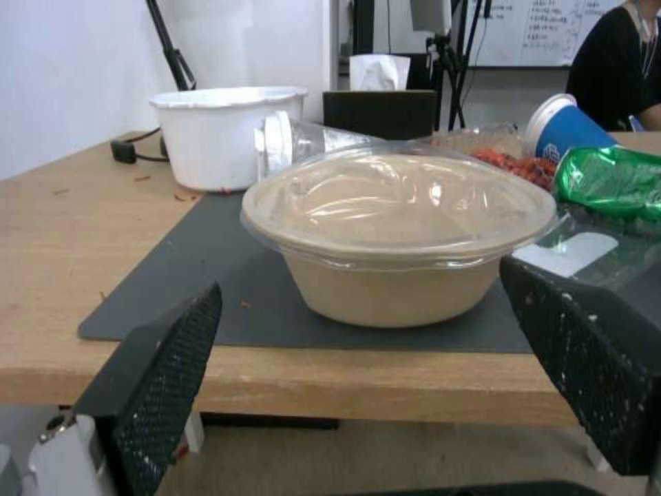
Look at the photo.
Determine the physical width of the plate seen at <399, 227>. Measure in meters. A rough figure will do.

0.17 m

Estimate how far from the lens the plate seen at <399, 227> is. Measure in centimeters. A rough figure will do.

26 cm

